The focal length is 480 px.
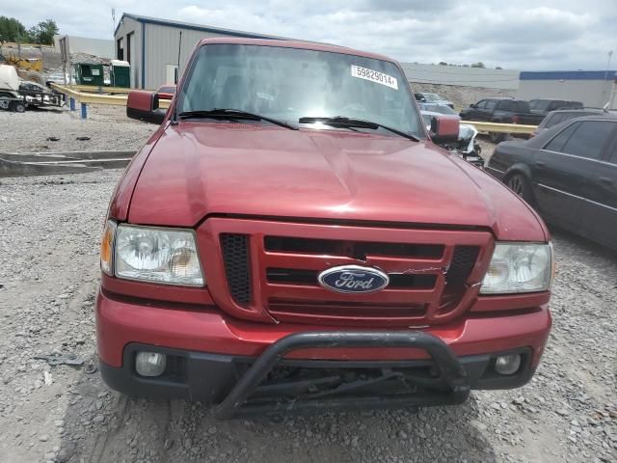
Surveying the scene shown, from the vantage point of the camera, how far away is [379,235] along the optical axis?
1726 mm

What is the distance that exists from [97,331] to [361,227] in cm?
108

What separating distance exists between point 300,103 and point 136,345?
1924 mm

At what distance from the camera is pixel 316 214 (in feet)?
5.59

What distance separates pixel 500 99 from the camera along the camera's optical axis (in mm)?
20234

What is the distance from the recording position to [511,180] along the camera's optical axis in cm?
676

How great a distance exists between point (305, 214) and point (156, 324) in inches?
26.5

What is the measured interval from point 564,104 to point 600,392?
20.8m

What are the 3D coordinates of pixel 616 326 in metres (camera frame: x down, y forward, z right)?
(0.76, 3.84, 2.46)

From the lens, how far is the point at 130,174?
82.7 inches

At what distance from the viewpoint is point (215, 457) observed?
2.18 meters

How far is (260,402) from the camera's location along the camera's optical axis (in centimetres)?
182

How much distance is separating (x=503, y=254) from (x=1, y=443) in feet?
7.69

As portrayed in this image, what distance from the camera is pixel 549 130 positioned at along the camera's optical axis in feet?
21.2

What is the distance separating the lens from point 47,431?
7.41 ft

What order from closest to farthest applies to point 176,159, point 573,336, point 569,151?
1. point 176,159
2. point 573,336
3. point 569,151

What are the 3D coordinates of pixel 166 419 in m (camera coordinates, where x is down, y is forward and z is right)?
(0.93, 2.39, -0.71)

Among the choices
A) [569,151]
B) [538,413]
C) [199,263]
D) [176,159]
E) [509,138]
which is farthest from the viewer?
[509,138]

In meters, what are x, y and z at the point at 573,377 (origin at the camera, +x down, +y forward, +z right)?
(0.94, 3.09, 1.70)

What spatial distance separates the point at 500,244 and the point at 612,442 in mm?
1448

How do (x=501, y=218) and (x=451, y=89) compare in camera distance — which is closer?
(x=501, y=218)

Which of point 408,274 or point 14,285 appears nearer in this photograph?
point 408,274

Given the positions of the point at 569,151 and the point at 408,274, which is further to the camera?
the point at 569,151
